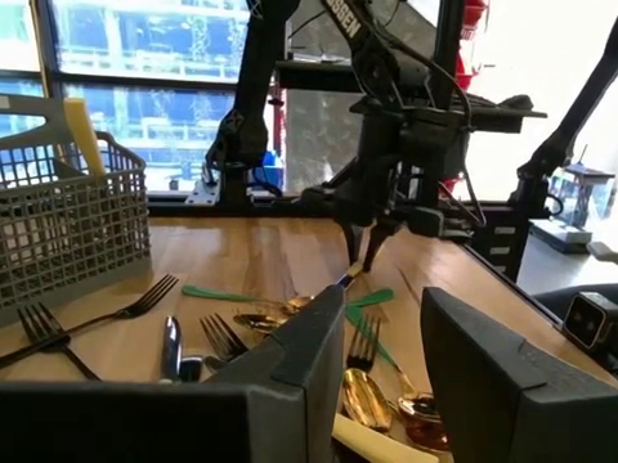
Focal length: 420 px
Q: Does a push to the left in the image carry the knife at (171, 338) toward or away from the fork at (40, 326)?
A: toward
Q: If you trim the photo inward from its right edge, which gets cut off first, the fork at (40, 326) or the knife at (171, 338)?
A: the knife
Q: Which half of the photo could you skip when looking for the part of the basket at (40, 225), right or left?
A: right
